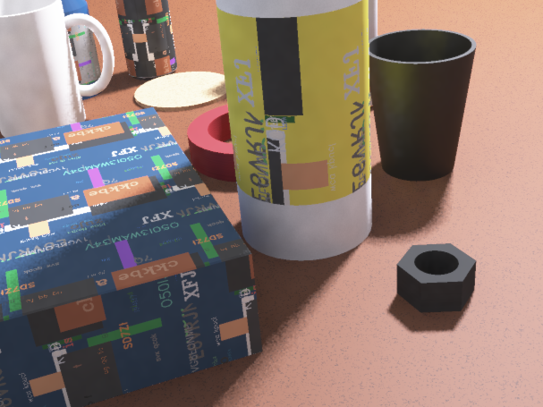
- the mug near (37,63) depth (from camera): 65.2 cm
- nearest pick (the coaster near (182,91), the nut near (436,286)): the nut
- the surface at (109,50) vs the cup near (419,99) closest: the cup near (419,99)
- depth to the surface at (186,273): 36.6 cm
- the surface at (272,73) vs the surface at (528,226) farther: the surface at (528,226)
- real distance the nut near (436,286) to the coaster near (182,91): 41.1 cm
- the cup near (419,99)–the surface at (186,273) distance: 23.3 cm
